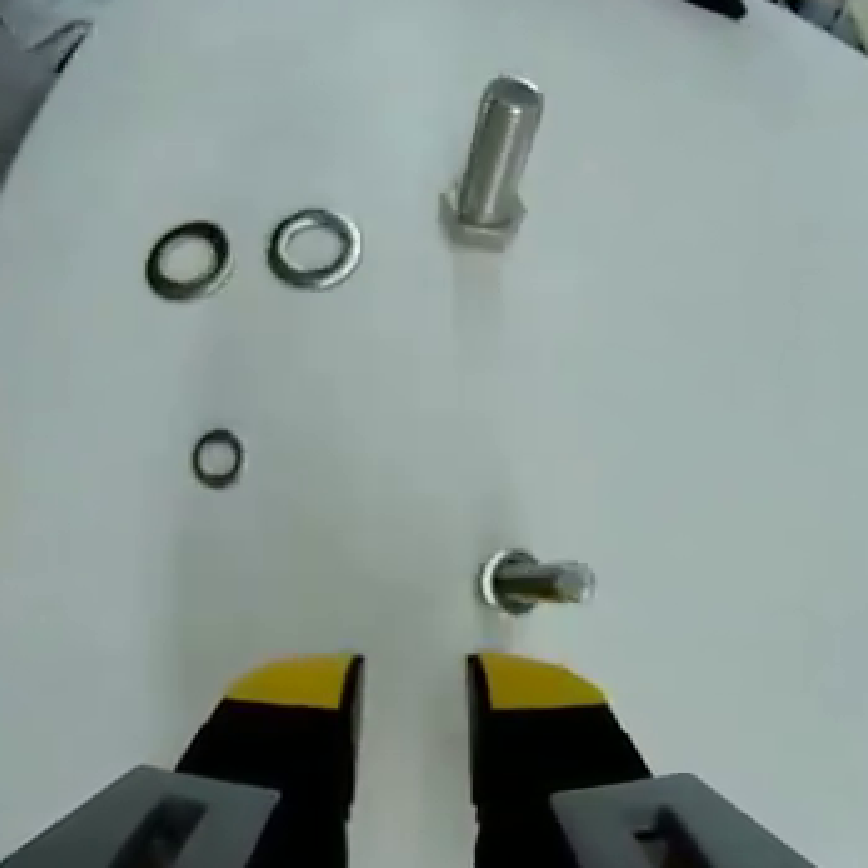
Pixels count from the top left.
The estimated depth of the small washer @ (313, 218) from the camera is 0.19 meters.
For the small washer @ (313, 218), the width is 0.03 meters.
